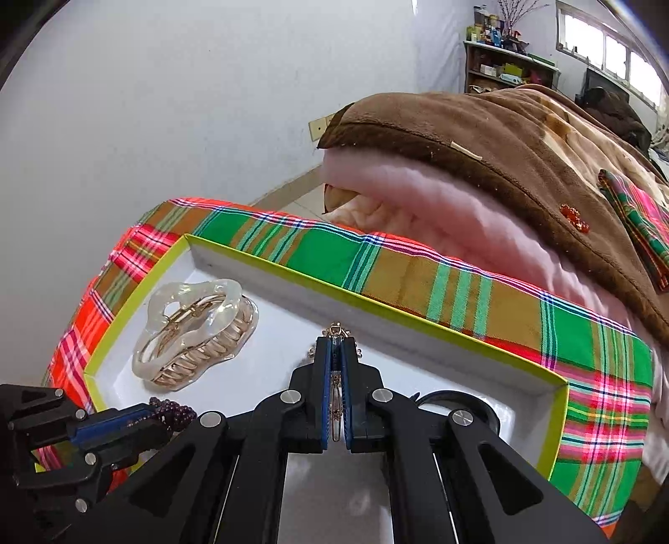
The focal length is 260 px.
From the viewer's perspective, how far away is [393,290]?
16.2 cm

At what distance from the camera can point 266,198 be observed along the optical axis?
38.62 inches

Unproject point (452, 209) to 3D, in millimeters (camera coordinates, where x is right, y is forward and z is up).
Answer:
(128, 247, 76)

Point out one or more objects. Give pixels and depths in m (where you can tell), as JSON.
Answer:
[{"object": "brown blanket", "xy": [523, 138], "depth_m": 0.272}, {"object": "folded plaid cloth", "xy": [640, 218]}, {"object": "gold chain", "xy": [335, 393]}, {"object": "folded pink blanket", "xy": [439, 209], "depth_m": 0.256}]

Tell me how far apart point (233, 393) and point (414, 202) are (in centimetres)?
25.7

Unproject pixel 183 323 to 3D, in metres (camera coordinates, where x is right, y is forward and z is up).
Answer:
(-0.089, 0.134, -0.025)

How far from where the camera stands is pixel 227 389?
13.8 cm

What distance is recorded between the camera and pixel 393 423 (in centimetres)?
6.5

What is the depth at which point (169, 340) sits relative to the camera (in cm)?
12.8

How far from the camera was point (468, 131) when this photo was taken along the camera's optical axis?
0.840ft

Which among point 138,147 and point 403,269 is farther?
point 138,147

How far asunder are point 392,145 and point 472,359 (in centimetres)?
26.0

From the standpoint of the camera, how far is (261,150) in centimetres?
84.6

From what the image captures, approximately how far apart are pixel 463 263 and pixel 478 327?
4.9cm

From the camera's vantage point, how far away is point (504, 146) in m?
0.249

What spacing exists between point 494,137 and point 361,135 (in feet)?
0.600

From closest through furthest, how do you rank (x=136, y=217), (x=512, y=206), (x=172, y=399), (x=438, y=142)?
(x=172, y=399), (x=512, y=206), (x=438, y=142), (x=136, y=217)

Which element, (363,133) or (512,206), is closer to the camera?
(512,206)
